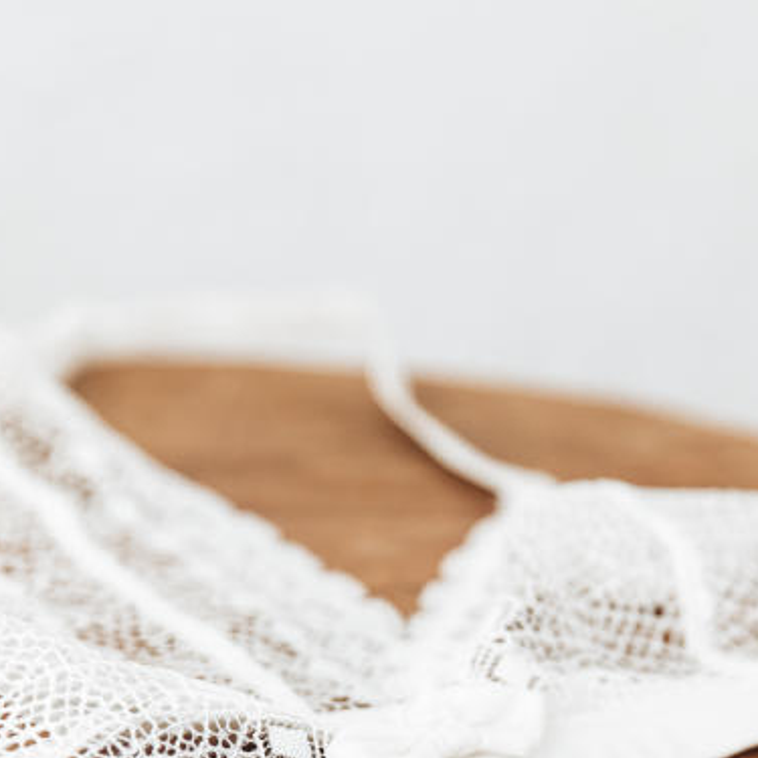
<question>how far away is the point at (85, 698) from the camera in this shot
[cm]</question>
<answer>66.2 centimetres</answer>
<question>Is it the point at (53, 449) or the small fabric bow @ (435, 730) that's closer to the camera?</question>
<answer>the small fabric bow @ (435, 730)</answer>
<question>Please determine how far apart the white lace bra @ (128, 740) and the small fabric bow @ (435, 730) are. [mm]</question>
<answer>65 millimetres</answer>
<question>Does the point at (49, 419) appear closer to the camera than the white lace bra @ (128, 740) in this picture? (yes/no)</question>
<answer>no</answer>
